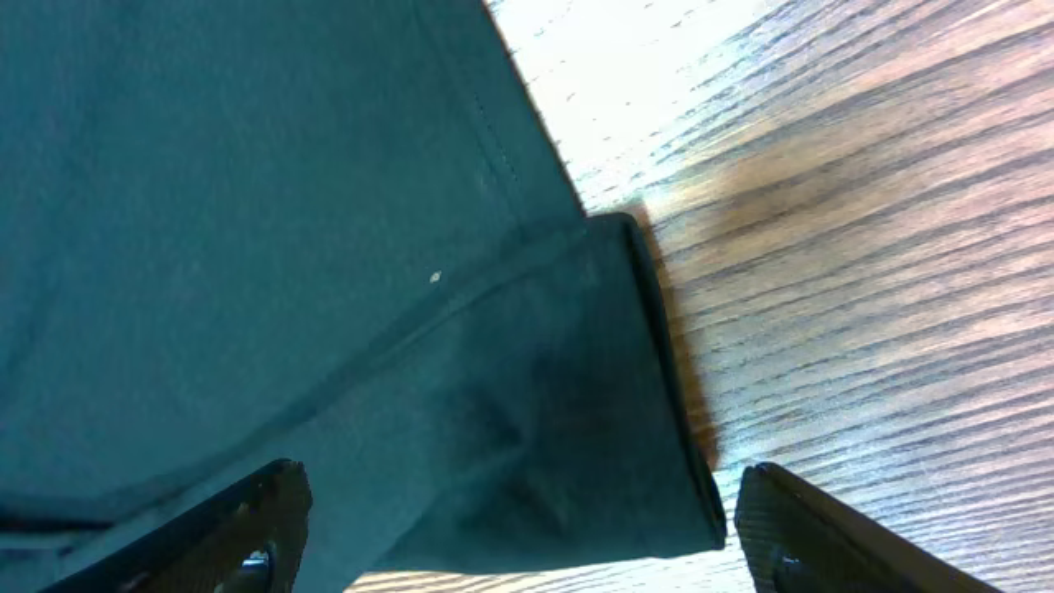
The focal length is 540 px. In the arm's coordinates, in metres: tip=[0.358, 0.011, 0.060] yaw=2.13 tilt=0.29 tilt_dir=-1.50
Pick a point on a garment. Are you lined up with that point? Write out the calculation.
Garment: at (317, 285)
Where the gripper would land: (582, 347)
Error right in the picture ≈ -0.091 m
Error up in the picture ≈ 0.012 m
Picture right, in the arm's axes = (cos(yaw), sin(yaw)) = (cos(2.13), sin(2.13)) = (-0.531, 0.848)
Picture up, in the arm's axes = (-sin(yaw), cos(yaw)) = (-0.848, -0.531)
Move = error right × picture right + error up × picture up = -0.091 × (-0.531, 0.848) + 0.012 × (-0.848, -0.531) = (0.038, -0.084) m
Target = tip + move = (0.358, 0.011) + (0.038, -0.084) = (0.396, -0.073) m
Distance to move = √(0.038² + (-0.084)²) = 0.092 m
Lined up (within 0.02 m)? 0.092 ≥ 0.02, so no
